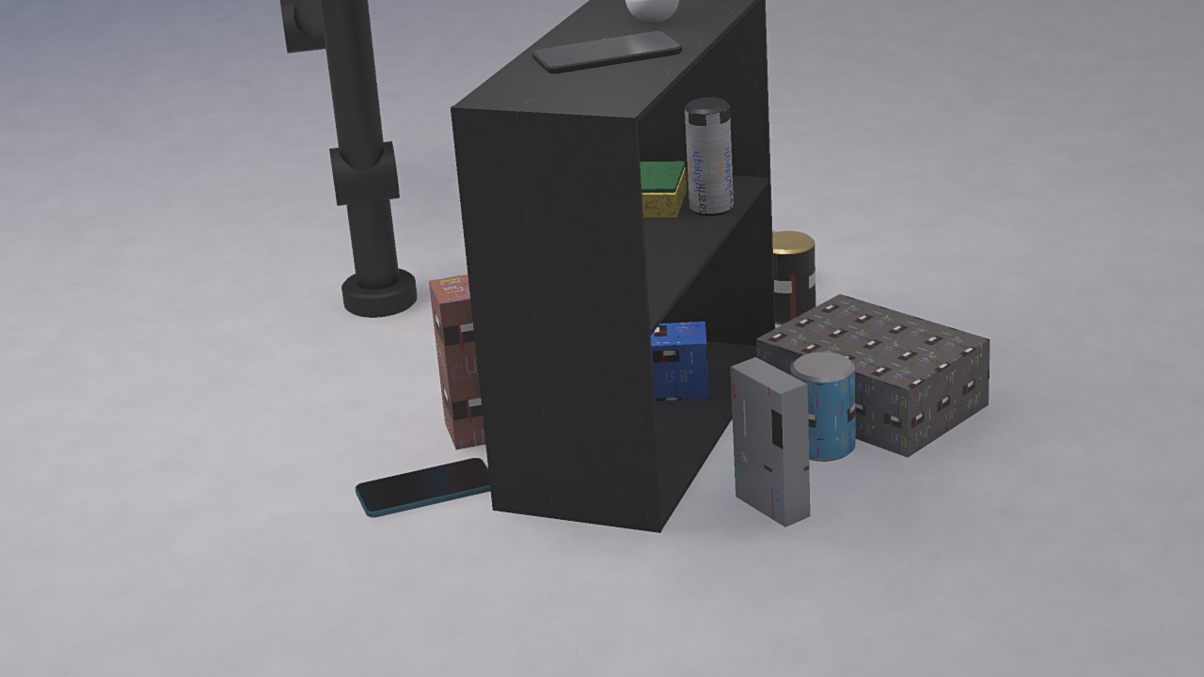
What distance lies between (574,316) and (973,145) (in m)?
1.33

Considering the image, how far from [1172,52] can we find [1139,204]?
0.77m

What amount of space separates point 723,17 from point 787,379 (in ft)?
1.46

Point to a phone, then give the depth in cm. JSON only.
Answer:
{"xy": [423, 487], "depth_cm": 220.9}

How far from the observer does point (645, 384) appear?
2.02m

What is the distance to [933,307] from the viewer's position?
258.2 centimetres

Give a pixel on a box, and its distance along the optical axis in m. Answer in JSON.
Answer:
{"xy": [770, 441], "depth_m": 2.064}

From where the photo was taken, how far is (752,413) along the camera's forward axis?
2077mm

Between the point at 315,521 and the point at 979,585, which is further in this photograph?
the point at 315,521

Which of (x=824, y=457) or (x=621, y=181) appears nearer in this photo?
(x=621, y=181)

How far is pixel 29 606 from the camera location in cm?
204.8

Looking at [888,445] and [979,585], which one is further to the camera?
[888,445]

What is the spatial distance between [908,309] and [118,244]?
124.7cm

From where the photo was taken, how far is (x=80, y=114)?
11.853 feet

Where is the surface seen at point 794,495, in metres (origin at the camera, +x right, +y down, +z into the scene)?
(0.210, 0.171, 2.082)

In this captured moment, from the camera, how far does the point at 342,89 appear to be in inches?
98.73

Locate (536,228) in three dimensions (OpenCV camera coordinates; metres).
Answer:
(-0.068, -0.114, 1.988)

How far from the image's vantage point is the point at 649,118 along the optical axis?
2.41 m

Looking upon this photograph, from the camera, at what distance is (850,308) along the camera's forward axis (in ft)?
7.81
